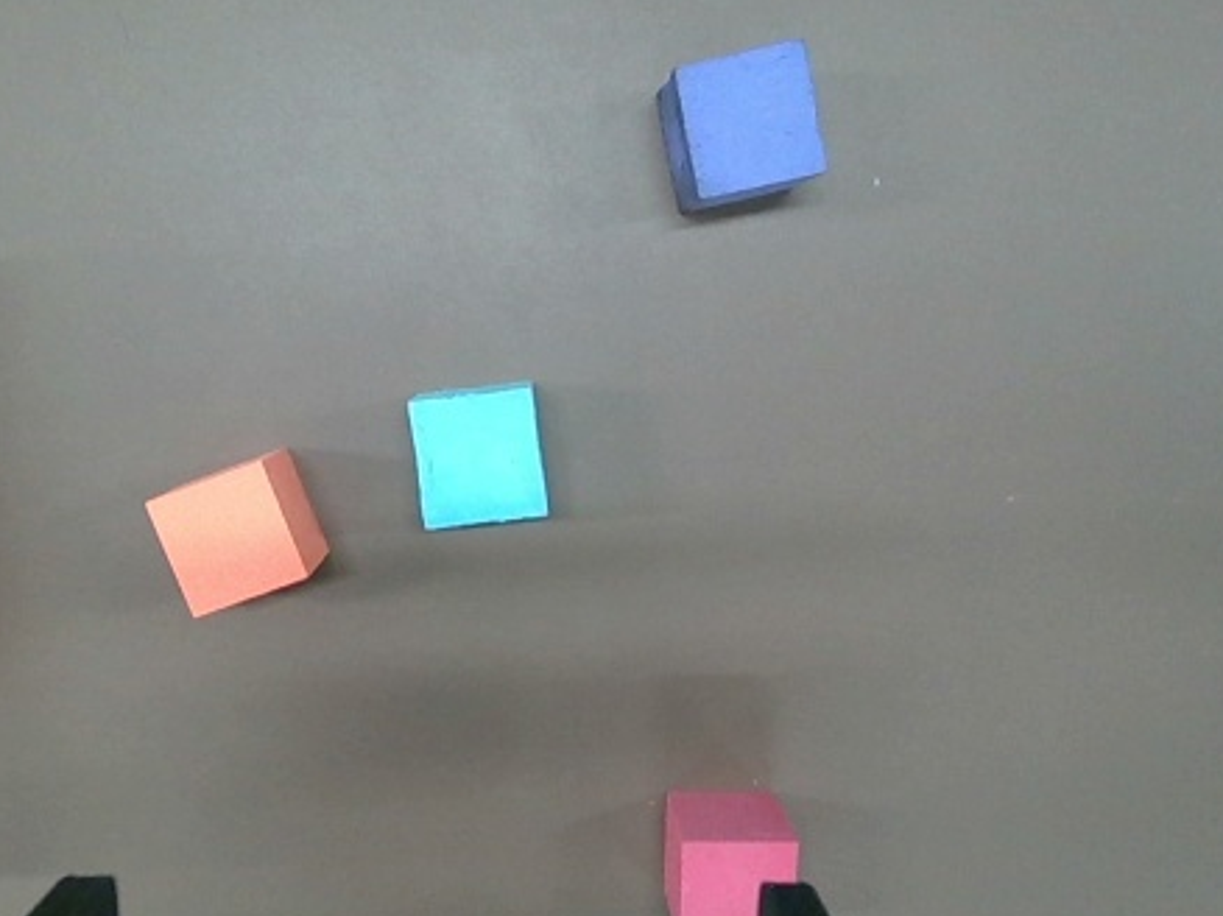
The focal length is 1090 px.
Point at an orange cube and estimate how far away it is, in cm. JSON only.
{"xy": [238, 529], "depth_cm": 50.3}
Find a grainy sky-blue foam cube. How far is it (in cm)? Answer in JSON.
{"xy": [481, 470], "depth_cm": 50.1}
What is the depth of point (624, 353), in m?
0.552
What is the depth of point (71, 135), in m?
0.535
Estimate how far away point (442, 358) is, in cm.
55.3
